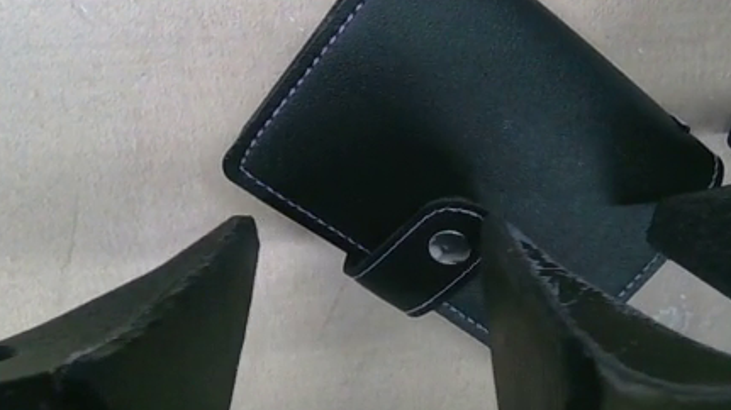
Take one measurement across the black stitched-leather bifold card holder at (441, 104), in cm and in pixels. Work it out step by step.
Actual size ≈ 10.4 cm
Opposite edges: (315, 33), (635, 291)
Size in the image = √((635 - 315)² + (291 - 33)²) = 411 px
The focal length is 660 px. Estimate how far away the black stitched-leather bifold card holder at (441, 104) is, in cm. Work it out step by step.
Depth = focal length · actual size / size in the image = 660 · 10.4 / 411 = 16.7 cm
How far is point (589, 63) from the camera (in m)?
0.156
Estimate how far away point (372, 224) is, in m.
0.158
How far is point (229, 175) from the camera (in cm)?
15.3
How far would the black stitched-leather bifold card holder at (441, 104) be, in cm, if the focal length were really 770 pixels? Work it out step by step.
Depth = focal length · actual size / size in the image = 770 · 10.4 / 411 = 19.5 cm
